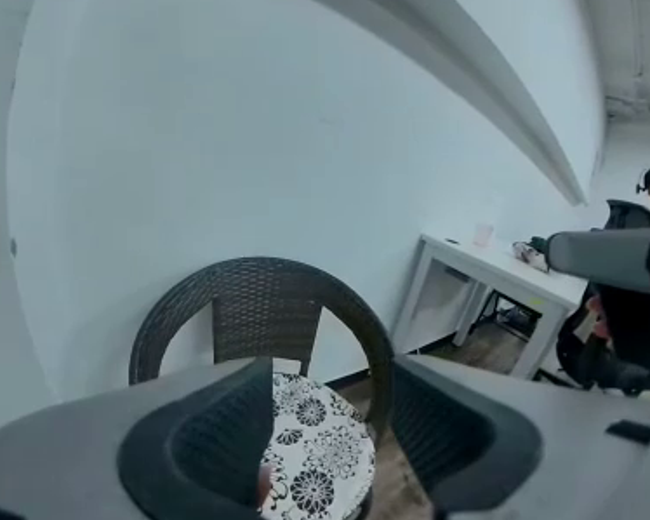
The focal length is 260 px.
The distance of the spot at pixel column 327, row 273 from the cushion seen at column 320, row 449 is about 41cm.
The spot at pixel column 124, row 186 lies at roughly 45cm from the camera.
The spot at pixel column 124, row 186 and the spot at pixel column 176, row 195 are 11cm apart.
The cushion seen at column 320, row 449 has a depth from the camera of 50cm.
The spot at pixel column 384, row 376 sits 59cm from the camera.
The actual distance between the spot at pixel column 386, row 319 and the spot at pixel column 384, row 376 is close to 55cm.
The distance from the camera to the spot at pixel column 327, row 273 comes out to 69cm.
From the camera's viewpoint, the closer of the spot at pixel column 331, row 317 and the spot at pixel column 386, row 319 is the spot at pixel column 331, row 317.
